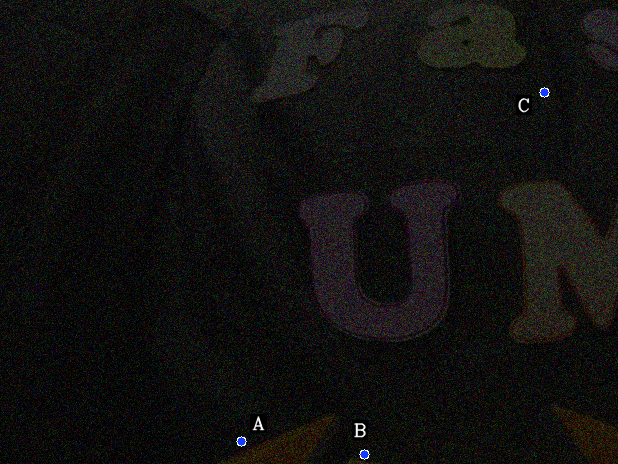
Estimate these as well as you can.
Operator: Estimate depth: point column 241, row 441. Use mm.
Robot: about 693 mm
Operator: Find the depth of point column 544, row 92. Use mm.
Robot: about 568 mm
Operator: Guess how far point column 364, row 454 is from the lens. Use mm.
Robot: about 602 mm
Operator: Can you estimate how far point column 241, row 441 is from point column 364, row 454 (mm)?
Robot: about 272 mm
